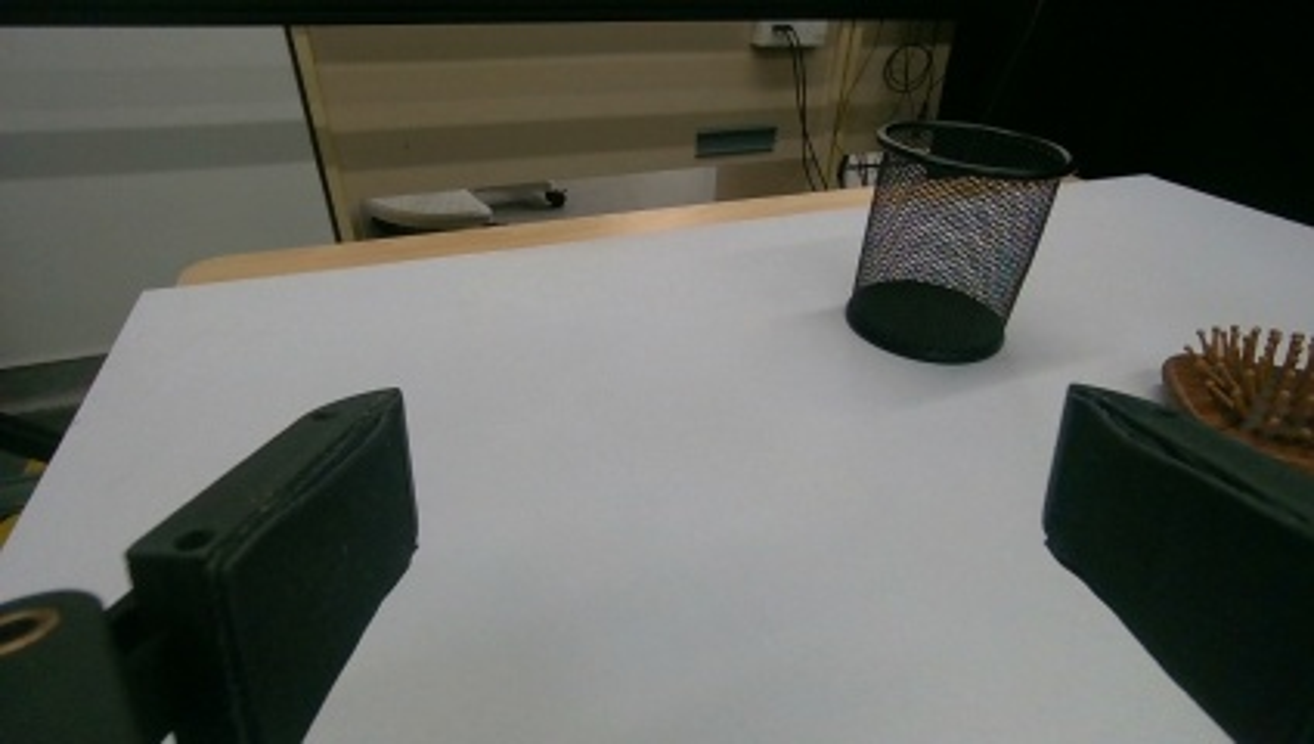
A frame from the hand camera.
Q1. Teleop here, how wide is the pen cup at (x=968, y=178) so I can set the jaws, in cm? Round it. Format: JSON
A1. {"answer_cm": 7}

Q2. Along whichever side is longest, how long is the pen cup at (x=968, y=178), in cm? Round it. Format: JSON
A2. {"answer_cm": 13}

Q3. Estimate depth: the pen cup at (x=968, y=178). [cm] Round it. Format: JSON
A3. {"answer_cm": 29}

